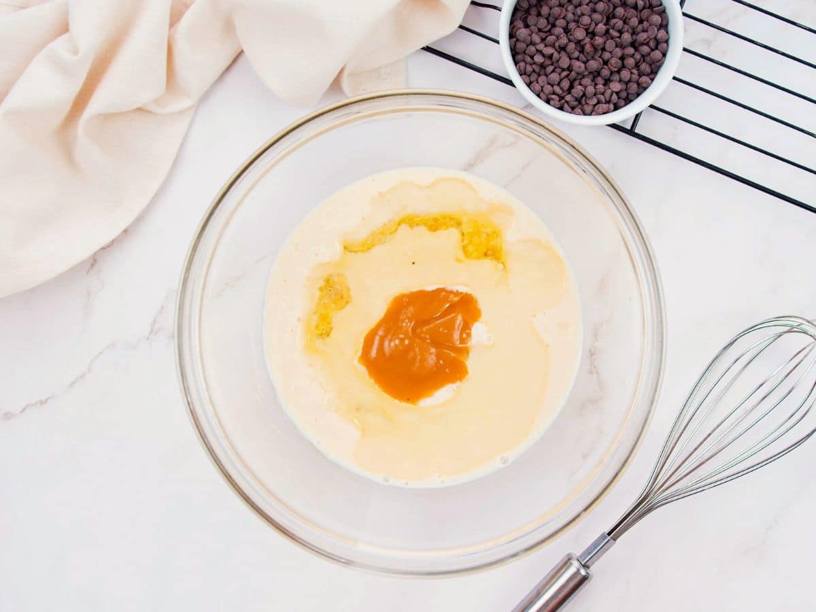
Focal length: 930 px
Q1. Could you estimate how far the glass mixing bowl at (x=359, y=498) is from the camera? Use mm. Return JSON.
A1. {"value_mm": 496}

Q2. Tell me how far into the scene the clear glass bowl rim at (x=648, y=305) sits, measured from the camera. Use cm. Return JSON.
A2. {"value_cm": 48.5}

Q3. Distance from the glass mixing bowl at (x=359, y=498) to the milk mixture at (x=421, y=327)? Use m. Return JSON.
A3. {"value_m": 0.099}

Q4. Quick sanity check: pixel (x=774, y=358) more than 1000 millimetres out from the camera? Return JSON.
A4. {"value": false}

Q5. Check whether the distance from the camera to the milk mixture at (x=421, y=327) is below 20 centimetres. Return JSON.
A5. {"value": false}

